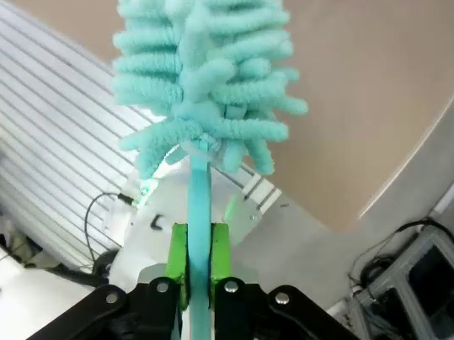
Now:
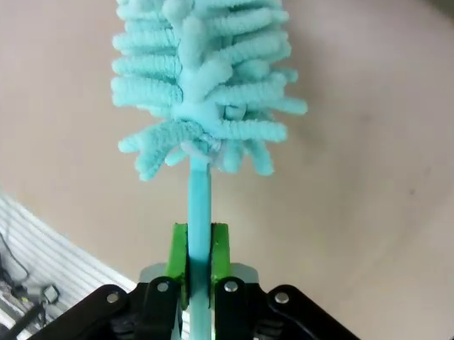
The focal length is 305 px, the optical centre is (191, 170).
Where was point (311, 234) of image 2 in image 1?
out of view
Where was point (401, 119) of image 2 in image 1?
out of view
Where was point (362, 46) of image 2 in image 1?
out of view
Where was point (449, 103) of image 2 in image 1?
out of view
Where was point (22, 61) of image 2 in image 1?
out of view
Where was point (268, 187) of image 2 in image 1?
out of view
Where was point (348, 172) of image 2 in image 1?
out of view
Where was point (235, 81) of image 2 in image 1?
moved
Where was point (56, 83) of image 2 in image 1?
out of view
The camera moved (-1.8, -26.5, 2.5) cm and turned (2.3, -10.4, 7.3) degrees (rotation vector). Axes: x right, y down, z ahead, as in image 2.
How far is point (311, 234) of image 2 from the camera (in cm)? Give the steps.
Match in image 1: out of view, so can't triangulate
Estimated depth ≈ 26.6 cm
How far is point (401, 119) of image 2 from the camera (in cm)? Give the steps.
Match in image 1: out of view, so can't triangulate
Estimated depth ≈ 20.6 cm
